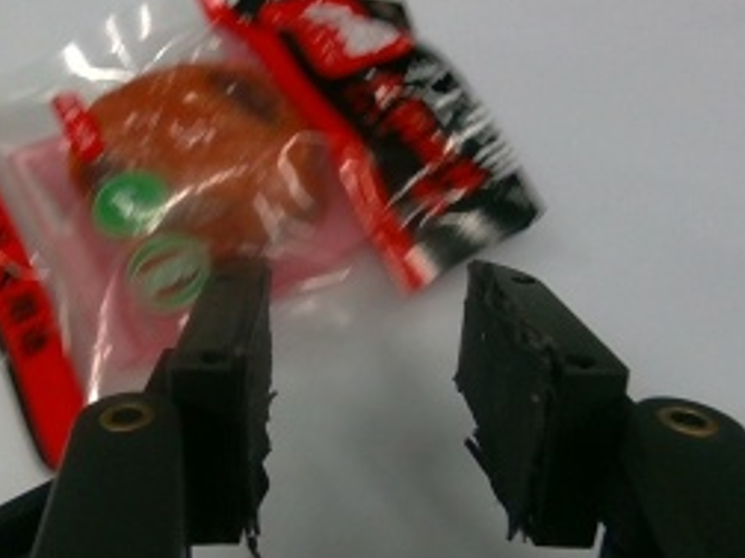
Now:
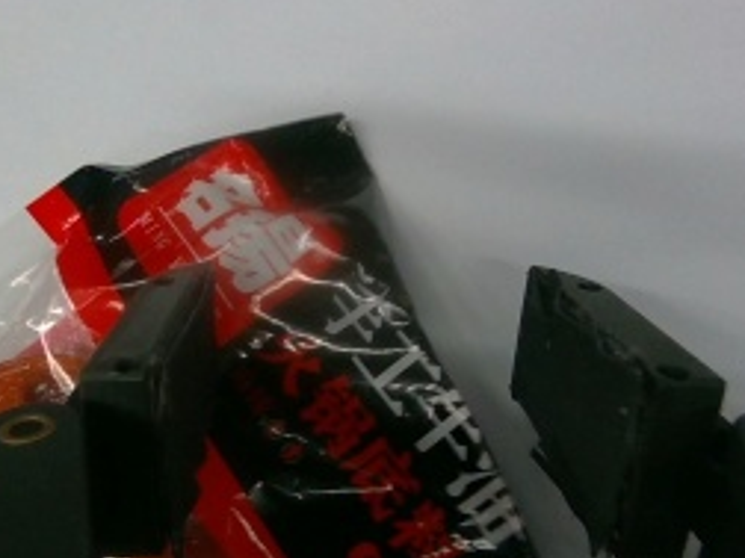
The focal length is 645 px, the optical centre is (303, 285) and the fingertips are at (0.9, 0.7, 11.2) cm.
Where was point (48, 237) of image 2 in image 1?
[204, 13]
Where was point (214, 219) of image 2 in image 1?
[325, 23]
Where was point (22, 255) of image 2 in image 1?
[182, 19]
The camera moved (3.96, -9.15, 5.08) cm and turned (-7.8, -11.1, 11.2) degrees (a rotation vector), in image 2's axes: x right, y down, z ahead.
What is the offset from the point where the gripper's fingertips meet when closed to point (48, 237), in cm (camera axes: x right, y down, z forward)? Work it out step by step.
Match in image 1: (204, 13)
Lens distortion: small
Without the rotation = (204, 13) rotated by (7.8, 11.1, -11.2) degrees = (265, -76)
Disparity in y = -76 - 237 = -313 px
Pixels from centre = -76 - 285 = -361 px
Depth = (focal length * move down - pixels from centre * move ahead) / disparity = (645 * (-9.15) - (-361) * 5.08) / (-313) = (-5901.75 - (-1833.88)) / (-313) = -4067.87 / (-313) = 13.0 cm
Right of the camera = (x - centre x) * depth / focal length = (48 - 303) * 13.0 / 645 = -5.1 cm
Down from the camera = (y - centre y) * depth / focal length = (237 - 285) * 13.0 / 645 = -1.0 cm
From the fingertips = (right, down, depth) - fingertips = (-5.1, -1.0, 13.0) - (0.9, 0.7, 11.2) = (-6.0, -1.7, 1.8) cm
Would closing now pinch that exact spot? no
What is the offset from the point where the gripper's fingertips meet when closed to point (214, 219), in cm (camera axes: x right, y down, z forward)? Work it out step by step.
Match in image 1: (325, 23)
Lens distortion: small
Without the rotation = (325, 23) rotated by (7.8, 11.1, -11.2) degrees = (392, -104)
Disparity in y = -104 - 219 = -323 px
Pixels from centre = -104 - 285 = -389 px
Depth = (focal length * move down - pixels from centre * move ahead) / disparity = (645 * (-9.15) - (-389) * 5.08) / (-323) = (-5901.75 - (-1976.12)) / (-323) = -3925.63 / (-323) = 12.2 cm
Right of the camera = (x - centre x) * depth / focal length = (214 - 303) * 12.2 / 645 = -1.7 cm
Down from the camera = (y - centre y) * depth / focal length = (219 - 285) * 12.2 / 645 = -1.2 cm
From the fingertips = (right, down, depth) - fingertips = (-1.7, -1.2, 12.2) - (0.9, 0.7, 11.2) = (-2.6, -1.9, 1.0) cm
Would closing now pinch that exact spot? maybe
